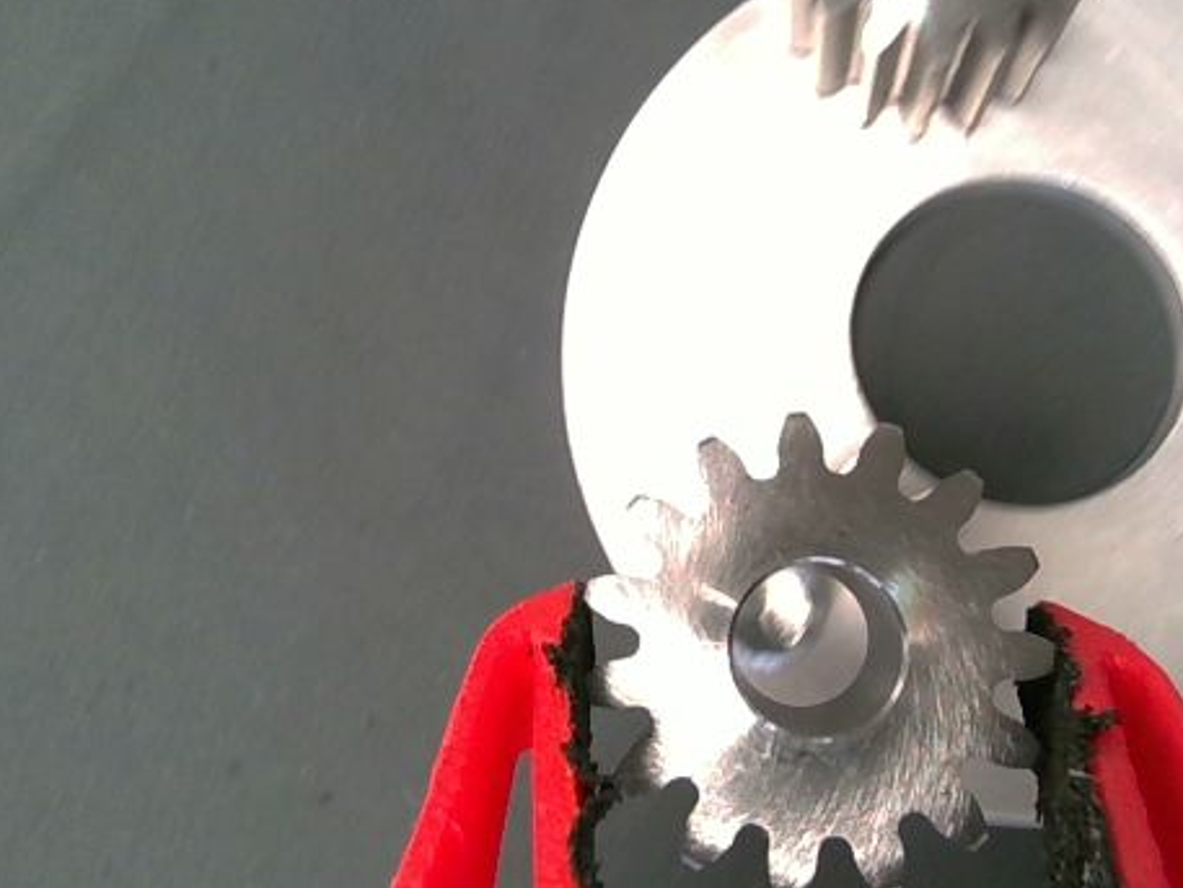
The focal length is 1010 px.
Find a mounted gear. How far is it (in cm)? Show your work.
Pixel: (837, 684)
Edge pixels: (599, 680), (1024, 634)
Size in pixels = sqrt((1024 - 599)^2 + (680 - 634)^2) = 427 px
Physical size: about 3.6 cm
Distance = focal length * physical size / size in pixels = 1010 * 3.6 / 427 = 8.5 cm
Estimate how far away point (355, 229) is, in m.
0.16
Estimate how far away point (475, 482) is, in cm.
15.5
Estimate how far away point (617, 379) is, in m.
0.15
